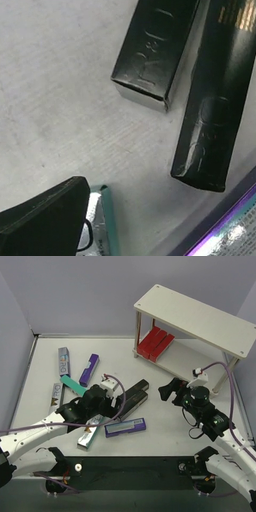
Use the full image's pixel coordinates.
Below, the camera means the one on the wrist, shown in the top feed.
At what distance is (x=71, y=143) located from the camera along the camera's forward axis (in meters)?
0.278

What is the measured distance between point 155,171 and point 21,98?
0.397 feet

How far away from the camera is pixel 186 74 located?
0.275 meters

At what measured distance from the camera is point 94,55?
0.284 m

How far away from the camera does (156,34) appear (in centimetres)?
23.3

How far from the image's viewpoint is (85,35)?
28.6 cm

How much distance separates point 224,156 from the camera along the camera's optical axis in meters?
0.216

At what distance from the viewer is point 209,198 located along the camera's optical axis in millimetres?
265

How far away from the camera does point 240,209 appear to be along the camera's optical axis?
0.735ft

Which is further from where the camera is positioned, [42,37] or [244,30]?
[42,37]

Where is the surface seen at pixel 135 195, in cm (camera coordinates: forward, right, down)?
(27.0, 0.7, 5.4)

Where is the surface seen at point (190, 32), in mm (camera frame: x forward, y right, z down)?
(234, 43, -66)

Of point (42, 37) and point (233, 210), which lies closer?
point (233, 210)

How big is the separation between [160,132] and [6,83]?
12.8 cm

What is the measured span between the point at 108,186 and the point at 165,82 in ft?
0.319

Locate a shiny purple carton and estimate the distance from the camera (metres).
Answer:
(229, 250), 0.222 metres

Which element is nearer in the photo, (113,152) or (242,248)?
(242,248)

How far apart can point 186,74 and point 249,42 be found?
0.205 ft
